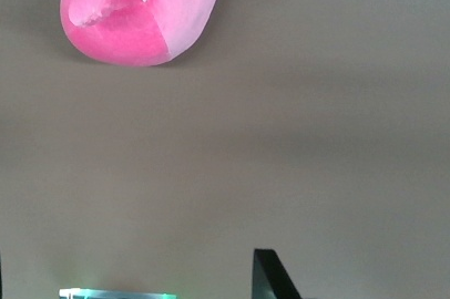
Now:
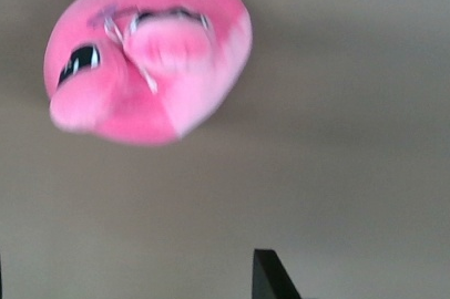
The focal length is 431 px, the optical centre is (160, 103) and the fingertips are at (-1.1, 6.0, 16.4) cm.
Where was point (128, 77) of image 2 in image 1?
out of view
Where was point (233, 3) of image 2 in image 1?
out of view
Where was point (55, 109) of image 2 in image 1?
[72, 11]
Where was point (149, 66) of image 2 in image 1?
out of view
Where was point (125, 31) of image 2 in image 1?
out of view
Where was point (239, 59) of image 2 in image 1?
out of view
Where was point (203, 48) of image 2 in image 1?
out of view
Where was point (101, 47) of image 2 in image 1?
out of view
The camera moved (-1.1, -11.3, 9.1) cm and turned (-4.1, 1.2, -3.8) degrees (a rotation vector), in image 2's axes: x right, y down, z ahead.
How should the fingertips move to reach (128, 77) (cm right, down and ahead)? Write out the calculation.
Same point in image 1: out of view, so can't triangulate
Estimated depth ≈ 28.7 cm
Right of the camera = (x - centre x) * depth / focal length = (128 - 160) * 28.7 / 431 = -2.1 cm
Down from the camera = (y - centre y) * depth / focal length = (77 - 103) * 28.7 / 431 = -1.7 cm
From the fingertips = (right, down, depth) - fingertips = (-2.1, -1.7, 28.7) - (-1.1, 6.0, 16.4) = (-1.0, -7.7, 12.3) cm
Between the fingers? no
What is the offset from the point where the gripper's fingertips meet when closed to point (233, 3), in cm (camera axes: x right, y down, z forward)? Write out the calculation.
Same point in image 1: out of view, so can't triangulate
Estimated depth ≈ 34.9 cm
Right of the camera = (x - centre x) * depth / focal length = (233 - 160) * 34.9 / 431 = 5.9 cm
Down from the camera = (y - centre y) * depth / focal length = (3 - 103) * 34.9 / 431 = -8.1 cm
From the fingertips = (right, down, depth) - fingertips = (5.9, -8.1, 34.9) - (-1.1, 6.0, 16.4) = (7.0, -14.1, 18.5) cm
Between the fingers? no
